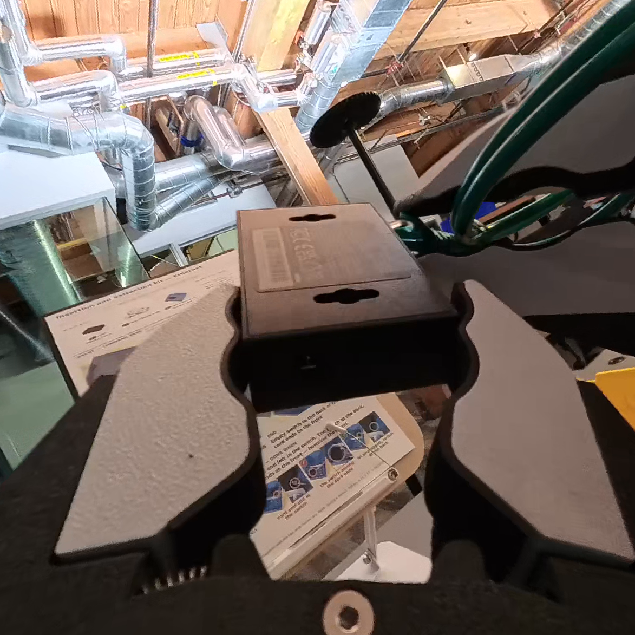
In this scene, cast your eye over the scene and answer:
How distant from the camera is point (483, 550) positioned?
67mm

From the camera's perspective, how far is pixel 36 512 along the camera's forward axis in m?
0.068

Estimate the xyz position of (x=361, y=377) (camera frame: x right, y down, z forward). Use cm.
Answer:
(1.2, 1.5, 11.1)

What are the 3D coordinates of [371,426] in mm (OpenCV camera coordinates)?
(70, 131, 522)

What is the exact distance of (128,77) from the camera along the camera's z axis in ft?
9.453

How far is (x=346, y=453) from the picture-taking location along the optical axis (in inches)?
19.69

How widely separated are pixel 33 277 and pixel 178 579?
514.7 cm

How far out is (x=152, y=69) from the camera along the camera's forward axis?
9.393 ft

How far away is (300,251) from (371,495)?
1.305ft

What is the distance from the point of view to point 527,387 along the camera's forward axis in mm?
85

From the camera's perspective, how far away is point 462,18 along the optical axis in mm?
4540

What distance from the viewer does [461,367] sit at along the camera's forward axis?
10.0cm

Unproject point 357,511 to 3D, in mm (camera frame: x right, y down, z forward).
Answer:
(46, 203, 455)

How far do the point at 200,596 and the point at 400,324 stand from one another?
6.9 centimetres

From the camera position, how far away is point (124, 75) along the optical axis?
282.0cm

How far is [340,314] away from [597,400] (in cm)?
5.8
